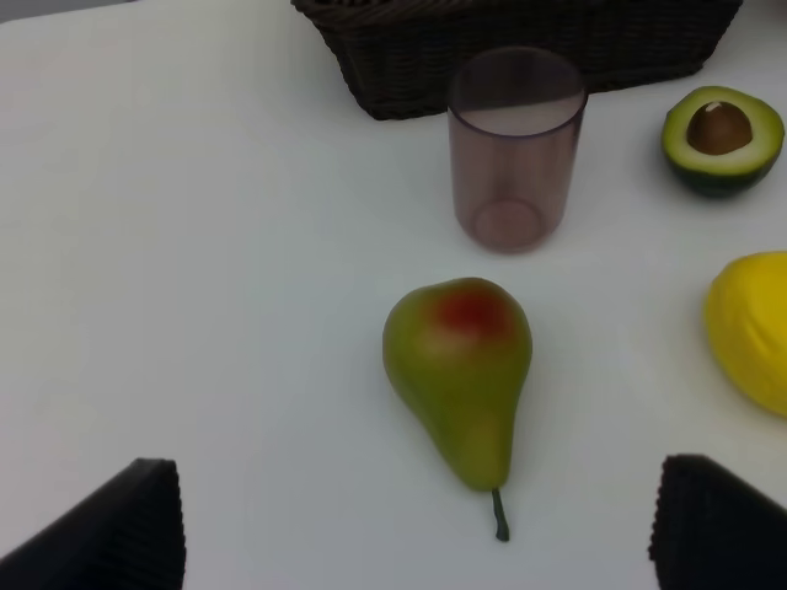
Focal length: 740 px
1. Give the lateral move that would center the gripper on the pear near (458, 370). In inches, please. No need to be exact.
Seen from the wrist camera, the pear near (458, 370) is offset from the fingertips by 1 inch right.
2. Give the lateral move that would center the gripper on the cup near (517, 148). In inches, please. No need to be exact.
Seen from the wrist camera, the cup near (517, 148) is offset from the fingertips by 2 inches right.
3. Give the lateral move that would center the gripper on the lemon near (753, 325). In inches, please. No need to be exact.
Seen from the wrist camera, the lemon near (753, 325) is offset from the fingertips by 6 inches right.
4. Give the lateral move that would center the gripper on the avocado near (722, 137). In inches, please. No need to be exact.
Seen from the wrist camera, the avocado near (722, 137) is offset from the fingertips by 7 inches right.
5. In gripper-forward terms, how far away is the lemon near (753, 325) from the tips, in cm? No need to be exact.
The forward offset of the lemon near (753, 325) from the gripper's fingertips along the approach axis is 21 centimeters.
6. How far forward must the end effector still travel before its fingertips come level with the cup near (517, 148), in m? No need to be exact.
In the pointing direction, the distance still to close between the jaws and the cup near (517, 148) is 0.25 meters.
